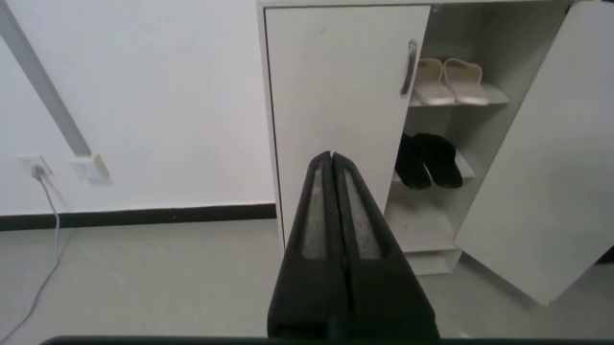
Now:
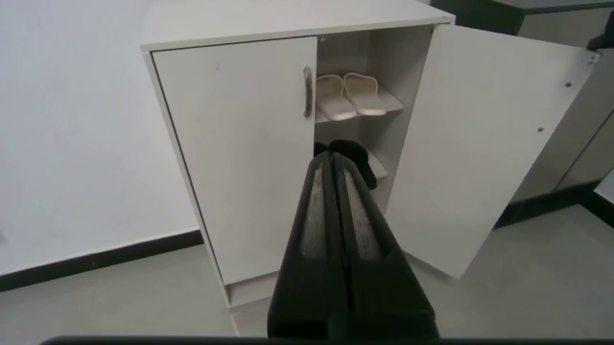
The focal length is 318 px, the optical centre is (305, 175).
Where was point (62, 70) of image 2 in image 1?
[178, 33]
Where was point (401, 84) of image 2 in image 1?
[511, 75]
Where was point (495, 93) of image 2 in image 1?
out of view
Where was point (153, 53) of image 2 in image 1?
[266, 9]
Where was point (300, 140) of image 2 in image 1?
[391, 119]
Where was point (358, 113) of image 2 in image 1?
[456, 101]
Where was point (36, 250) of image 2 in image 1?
[132, 196]
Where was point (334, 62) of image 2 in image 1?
[436, 48]
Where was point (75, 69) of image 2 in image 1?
[188, 33]
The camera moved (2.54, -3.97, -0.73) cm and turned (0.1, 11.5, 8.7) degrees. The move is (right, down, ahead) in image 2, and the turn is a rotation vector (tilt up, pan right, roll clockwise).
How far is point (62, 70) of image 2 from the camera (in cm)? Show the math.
Same point in image 1: (178, 33)
Lens distortion: small
Without the rotation = (178, 33) rotated by (-0.1, -11.5, -8.7) degrees = (73, 45)
Shift in y = 45 − 70 = -25 px
Pixels from centre = 45 − 175 = -130 px
Depth = (focal length × move down − pixels from centre × move ahead) / shift = (318 × (-3.97) − (-130) × (-0.73)) / (-25) = (-1262.46 − 94.9) / (-25) = -1357.36 / (-25) = 54.3 cm
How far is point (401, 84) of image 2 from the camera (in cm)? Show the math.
Same point in image 1: (511, 75)
Lens distortion: small
Without the rotation = (511, 75) rotated by (-0.1, -11.5, -8.7) degrees = (415, 62)
Shift in y = 62 − 84 = -22 px
Pixels from centre = 62 − 175 = -113 px
Depth = (focal length × move down − pixels from centre × move ahead) / shift = (318 × (-3.97) − (-113) × (-0.73)) / (-22) = (-1262.46 − 82.49) / (-22) = -1344.95 / (-22) = 61.1 cm
